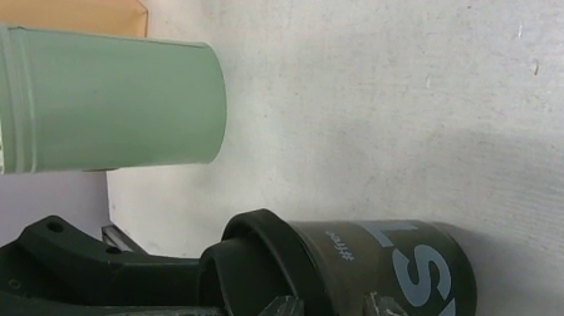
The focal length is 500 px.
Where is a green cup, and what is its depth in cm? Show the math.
Pixel: (78, 100)
Edge pixels: (105, 35), (107, 168)
Apparent span = sqrt((107 - 105)^2 + (168 - 35)^2) = 133 px
Physical span: about 9.7 cm
Distance from the camera = focal length * physical span / apparent span = 500 * 9.7 / 133 = 36.5 cm
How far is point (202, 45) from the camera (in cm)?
40.8
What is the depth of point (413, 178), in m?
0.24
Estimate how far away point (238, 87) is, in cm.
38.0
